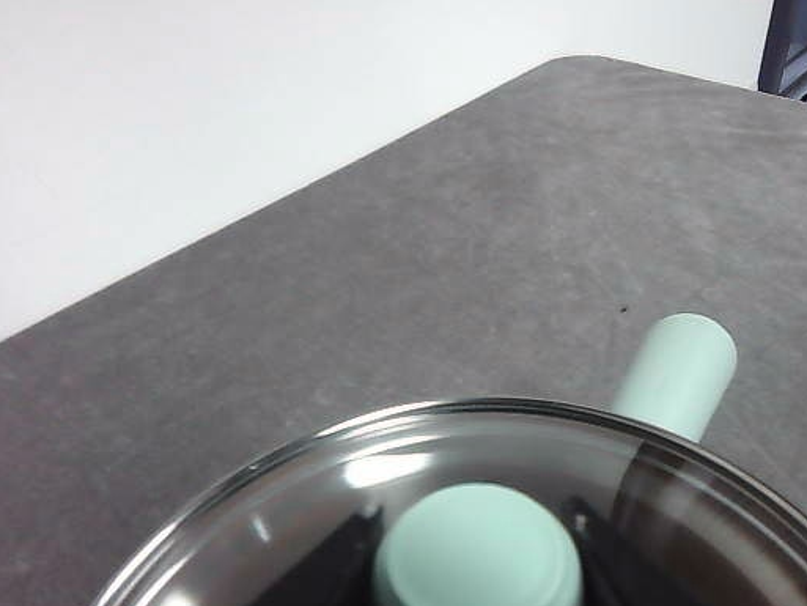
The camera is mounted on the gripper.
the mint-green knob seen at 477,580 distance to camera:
95 millimeters
